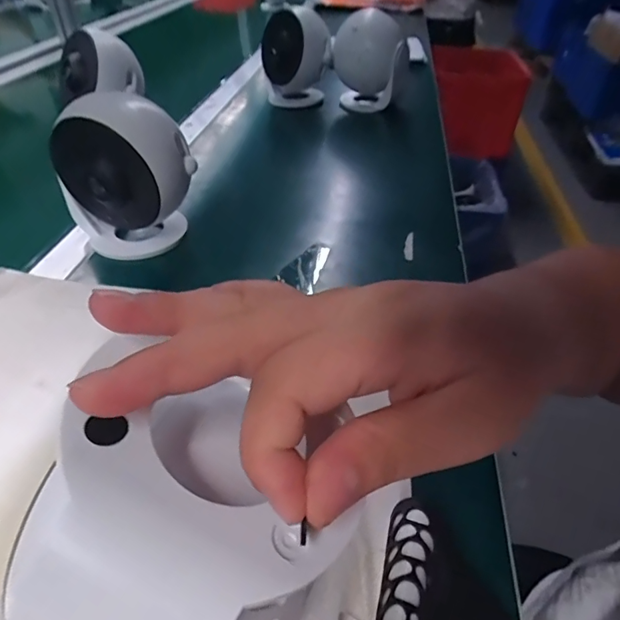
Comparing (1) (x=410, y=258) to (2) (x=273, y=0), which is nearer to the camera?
(1) (x=410, y=258)

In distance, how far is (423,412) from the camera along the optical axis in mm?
129

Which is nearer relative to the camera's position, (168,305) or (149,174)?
(168,305)

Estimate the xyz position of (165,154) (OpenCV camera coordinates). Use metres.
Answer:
(-0.118, -0.128, 0.380)

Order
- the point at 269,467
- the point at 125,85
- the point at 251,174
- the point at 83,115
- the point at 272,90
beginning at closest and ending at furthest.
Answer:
the point at 269,467 → the point at 83,115 → the point at 125,85 → the point at 251,174 → the point at 272,90

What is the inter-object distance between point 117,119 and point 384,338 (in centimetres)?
33.4

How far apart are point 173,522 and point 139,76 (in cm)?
63.0

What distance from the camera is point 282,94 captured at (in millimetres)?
758

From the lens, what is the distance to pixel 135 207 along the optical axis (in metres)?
0.41

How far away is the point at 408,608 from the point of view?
15.7cm

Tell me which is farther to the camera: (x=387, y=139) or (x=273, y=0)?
(x=273, y=0)

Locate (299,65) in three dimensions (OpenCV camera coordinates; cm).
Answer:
(-1.6, -36.7, 69.4)

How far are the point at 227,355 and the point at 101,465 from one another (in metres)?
0.04

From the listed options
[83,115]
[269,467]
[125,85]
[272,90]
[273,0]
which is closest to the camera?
[269,467]

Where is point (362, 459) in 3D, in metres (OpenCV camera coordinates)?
(0.014, 0.040, 0.123)

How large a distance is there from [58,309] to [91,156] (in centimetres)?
12.8

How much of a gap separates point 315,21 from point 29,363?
1.944ft

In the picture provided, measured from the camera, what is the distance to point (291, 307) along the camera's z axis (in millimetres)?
136

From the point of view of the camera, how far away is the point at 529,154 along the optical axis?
6.779 ft

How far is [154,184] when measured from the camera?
38.4 cm

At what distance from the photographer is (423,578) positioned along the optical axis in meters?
0.17

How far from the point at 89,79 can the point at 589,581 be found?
0.68 metres

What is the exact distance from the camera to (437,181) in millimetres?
573
